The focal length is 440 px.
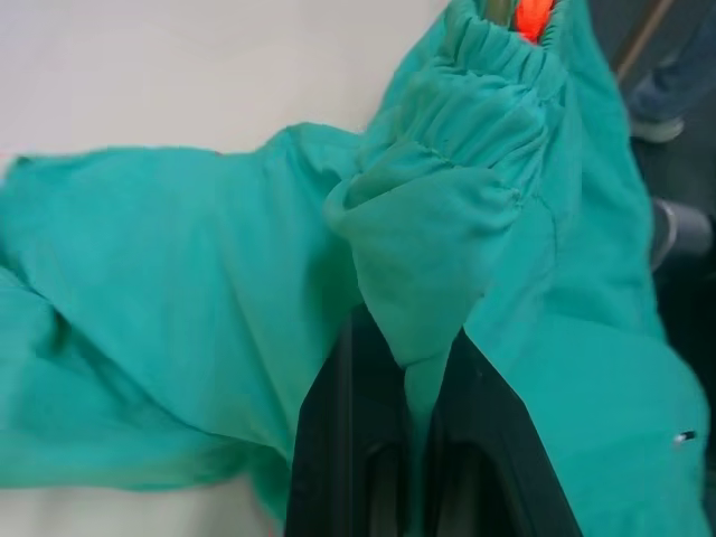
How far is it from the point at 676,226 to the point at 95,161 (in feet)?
1.45

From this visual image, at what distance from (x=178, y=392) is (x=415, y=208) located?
0.12m

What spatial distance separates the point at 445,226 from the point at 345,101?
0.25 m

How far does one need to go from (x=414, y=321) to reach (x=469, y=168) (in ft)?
0.08

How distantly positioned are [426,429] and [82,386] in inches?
5.65

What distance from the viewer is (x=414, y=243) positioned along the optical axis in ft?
0.20

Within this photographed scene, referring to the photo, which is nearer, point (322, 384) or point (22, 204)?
point (322, 384)

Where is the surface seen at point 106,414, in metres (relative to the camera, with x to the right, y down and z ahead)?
(-0.088, 0.050, 0.155)

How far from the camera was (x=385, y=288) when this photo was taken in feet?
0.21

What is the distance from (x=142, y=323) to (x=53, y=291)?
38 millimetres

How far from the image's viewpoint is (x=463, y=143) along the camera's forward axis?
0.08 meters

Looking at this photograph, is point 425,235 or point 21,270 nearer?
point 425,235

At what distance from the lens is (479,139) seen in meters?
0.08

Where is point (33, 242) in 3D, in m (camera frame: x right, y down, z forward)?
(-0.133, -0.012, 0.180)

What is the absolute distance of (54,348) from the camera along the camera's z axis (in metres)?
0.16

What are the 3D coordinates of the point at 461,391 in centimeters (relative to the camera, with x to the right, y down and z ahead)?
(1.4, 1.7, 6.1)

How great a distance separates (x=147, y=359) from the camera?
15.5 centimetres

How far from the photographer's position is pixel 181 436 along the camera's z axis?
0.15m

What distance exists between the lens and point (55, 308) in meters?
0.16

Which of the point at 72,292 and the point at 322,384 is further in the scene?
the point at 72,292

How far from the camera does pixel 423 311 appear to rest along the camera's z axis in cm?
6.3
